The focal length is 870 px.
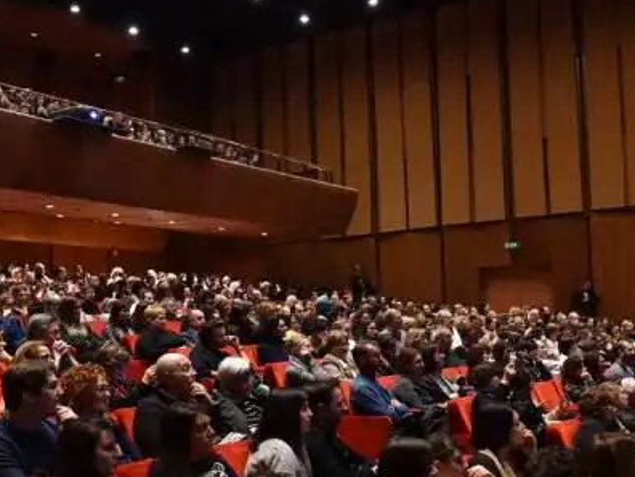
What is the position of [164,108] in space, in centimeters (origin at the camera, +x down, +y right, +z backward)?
(-242, -286, -1669)

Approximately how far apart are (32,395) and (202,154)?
10662 mm

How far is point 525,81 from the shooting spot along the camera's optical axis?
44.8 feet

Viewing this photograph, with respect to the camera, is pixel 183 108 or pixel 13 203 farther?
pixel 183 108

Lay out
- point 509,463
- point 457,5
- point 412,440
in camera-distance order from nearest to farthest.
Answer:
point 412,440 → point 509,463 → point 457,5

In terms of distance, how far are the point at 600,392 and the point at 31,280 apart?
7.06 m

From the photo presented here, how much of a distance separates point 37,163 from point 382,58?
6.58 m

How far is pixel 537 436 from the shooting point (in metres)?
3.87

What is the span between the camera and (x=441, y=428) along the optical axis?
3.38 metres

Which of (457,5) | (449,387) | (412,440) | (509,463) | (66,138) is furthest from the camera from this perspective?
(457,5)

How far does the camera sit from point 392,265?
49.2 feet

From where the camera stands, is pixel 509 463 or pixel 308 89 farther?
pixel 308 89

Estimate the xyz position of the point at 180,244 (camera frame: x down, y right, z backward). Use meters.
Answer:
(0.13, -2.60, -16.74)

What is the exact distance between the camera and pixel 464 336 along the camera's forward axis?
7.93 m

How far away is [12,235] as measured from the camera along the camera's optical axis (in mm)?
13945

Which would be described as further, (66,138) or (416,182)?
(416,182)

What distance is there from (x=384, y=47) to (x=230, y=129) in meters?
3.47

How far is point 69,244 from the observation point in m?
14.9

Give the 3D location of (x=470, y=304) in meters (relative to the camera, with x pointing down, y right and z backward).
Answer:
(1.06, 2.48, -14.01)

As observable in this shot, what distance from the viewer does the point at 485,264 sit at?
45.8 ft

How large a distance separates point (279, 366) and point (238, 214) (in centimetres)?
856

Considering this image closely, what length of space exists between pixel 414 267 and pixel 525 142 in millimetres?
2783

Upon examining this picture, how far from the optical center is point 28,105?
11.2m
